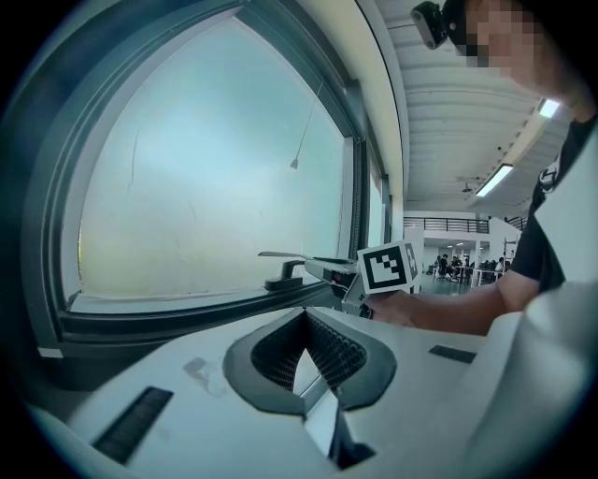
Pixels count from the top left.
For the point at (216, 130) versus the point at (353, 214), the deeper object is the point at (353, 214).
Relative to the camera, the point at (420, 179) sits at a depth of 86.6 inches.
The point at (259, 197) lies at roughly 12.0 inches from the camera.
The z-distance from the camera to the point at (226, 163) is 9.4 inches.
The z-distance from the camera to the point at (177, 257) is 7.2 inches.
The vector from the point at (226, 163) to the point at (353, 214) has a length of 22.7 inches.
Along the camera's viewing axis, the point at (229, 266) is 10.1 inches out.
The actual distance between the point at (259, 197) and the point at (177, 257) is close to 7.9 inches.
